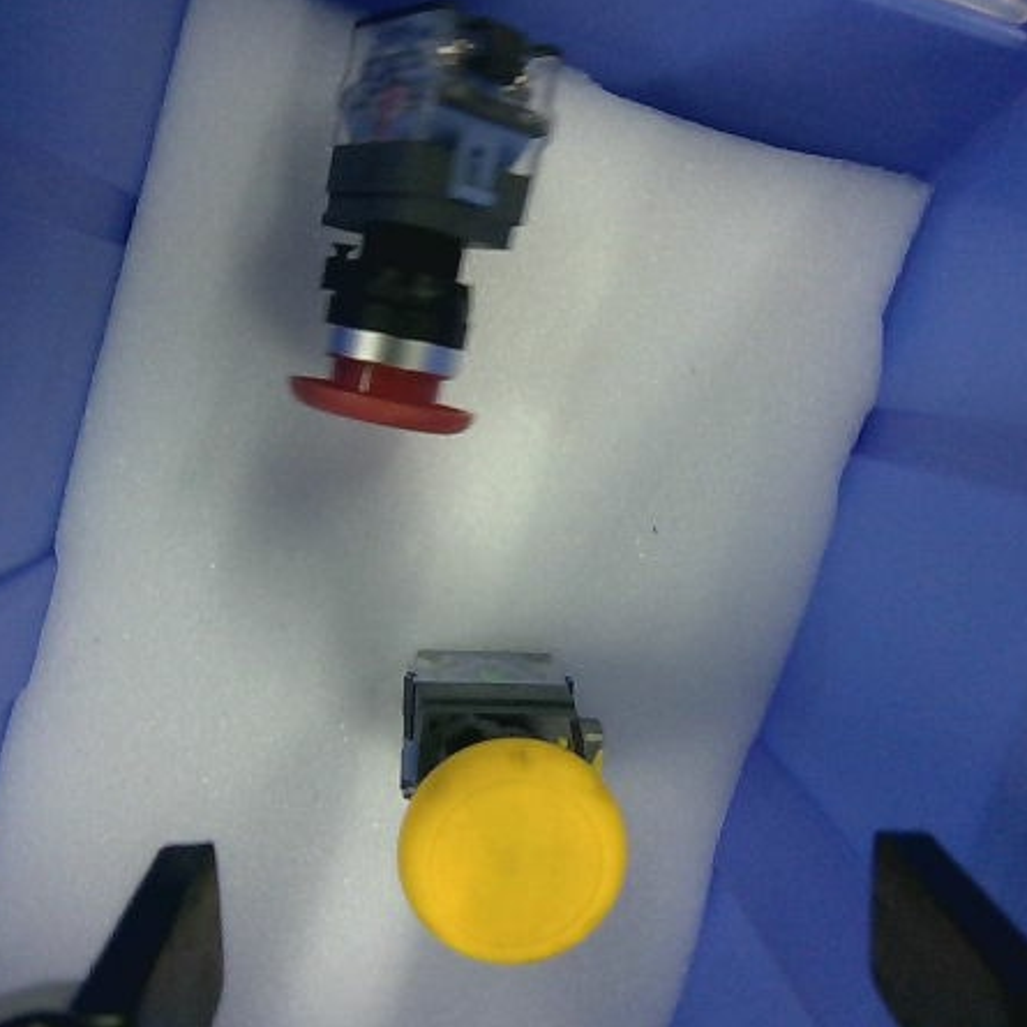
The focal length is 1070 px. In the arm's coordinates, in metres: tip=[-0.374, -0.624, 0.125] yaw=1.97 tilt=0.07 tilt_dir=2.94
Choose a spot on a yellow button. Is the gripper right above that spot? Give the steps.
Yellow button: at (513, 855)
Going straight down, the gripper lands at: (526, 820)
Error right in the picture ≈ -0.003 m
Error up in the picture ≈ -0.006 m
Picture right, in the arm's axes = (cos(yaw), sin(yaw)) = (cos(1.97), sin(1.97)) = (-0.389, 0.921)
Picture up, in the arm's axes = (-sin(yaw), cos(yaw)) = (-0.921, -0.389)
Move = error right × picture right + error up × picture up = -0.003 × (-0.389, 0.921) + (-0.006) × (-0.921, -0.389) = (0.007, 0.000) m
Goal = tip + move = (-0.374, -0.624) + (0.007, 0.000) = (-0.367, -0.624) m
Length of the move = √(0.007² + 0.000²) = 0.007 m
Lined up (within 0.02 m)? 0.007 < 0.02, so yes
